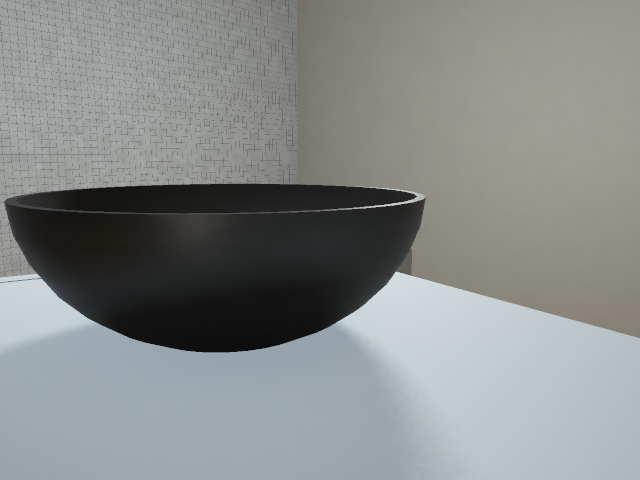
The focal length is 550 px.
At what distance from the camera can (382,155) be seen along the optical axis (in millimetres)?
3510

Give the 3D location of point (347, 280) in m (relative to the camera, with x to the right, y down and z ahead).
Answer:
(0.008, 0.011, 0.153)

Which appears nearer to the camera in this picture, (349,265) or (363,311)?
(349,265)

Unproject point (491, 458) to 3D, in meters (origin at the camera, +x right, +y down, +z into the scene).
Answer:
(0.036, 0.046, 0.115)

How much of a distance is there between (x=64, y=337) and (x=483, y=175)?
3.122 meters

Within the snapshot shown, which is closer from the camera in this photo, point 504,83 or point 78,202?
point 78,202

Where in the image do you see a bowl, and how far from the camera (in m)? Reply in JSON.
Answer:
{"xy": [216, 257], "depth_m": 0.133}

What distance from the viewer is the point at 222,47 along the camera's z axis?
331.1 cm

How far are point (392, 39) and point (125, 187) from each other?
339.3 centimetres

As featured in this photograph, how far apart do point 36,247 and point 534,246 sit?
3098mm

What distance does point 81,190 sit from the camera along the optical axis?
22.2cm

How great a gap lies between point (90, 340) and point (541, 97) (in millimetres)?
3057

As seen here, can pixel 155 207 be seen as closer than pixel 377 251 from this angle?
No

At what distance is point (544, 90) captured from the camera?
2861 mm

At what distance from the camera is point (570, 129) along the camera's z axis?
9.206ft

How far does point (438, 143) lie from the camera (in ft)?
10.704

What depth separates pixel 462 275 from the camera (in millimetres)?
3268

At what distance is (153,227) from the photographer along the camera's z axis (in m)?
0.131
